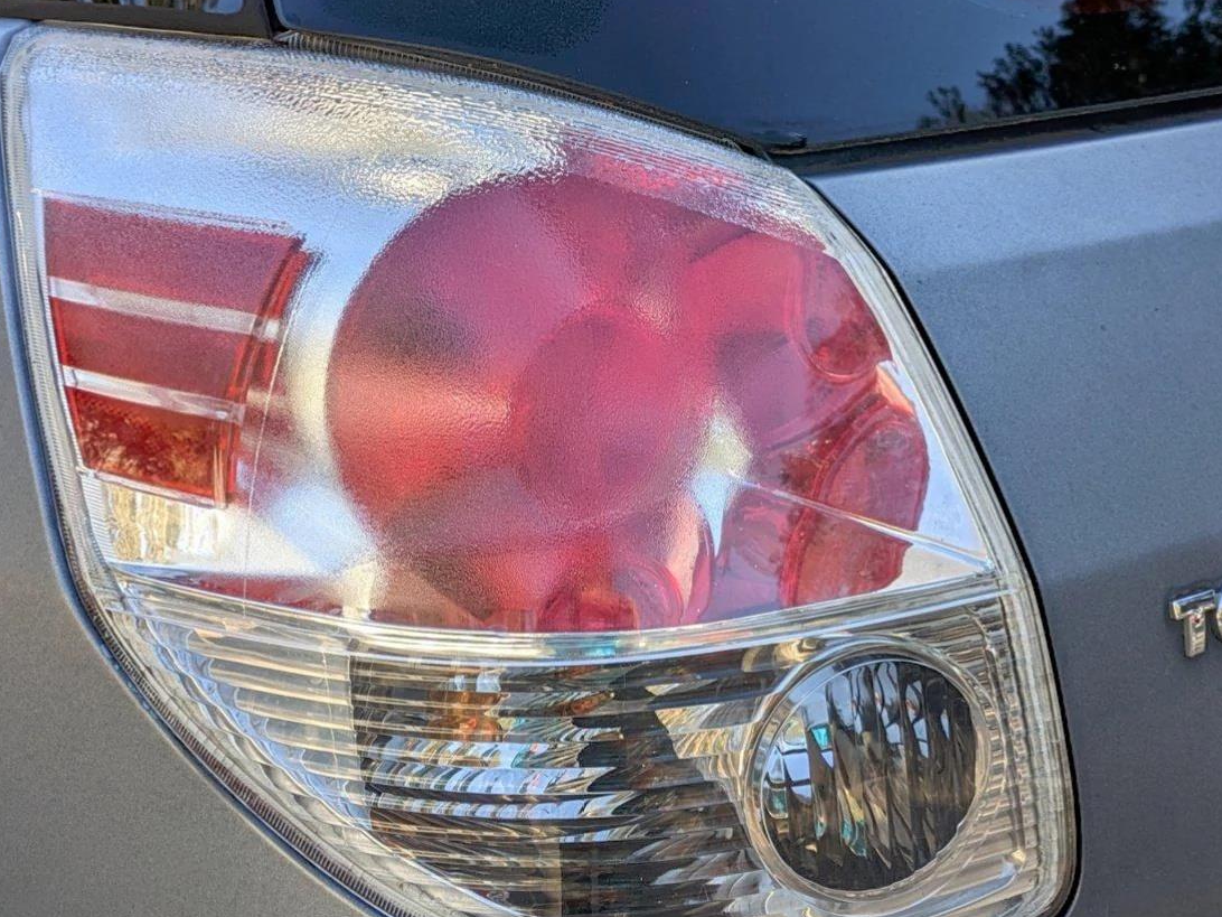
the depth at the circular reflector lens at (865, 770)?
81.5 centimeters
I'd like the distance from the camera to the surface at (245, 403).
81.2 centimeters
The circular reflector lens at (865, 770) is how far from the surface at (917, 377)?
12.7 centimeters
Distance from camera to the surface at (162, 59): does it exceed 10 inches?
Yes
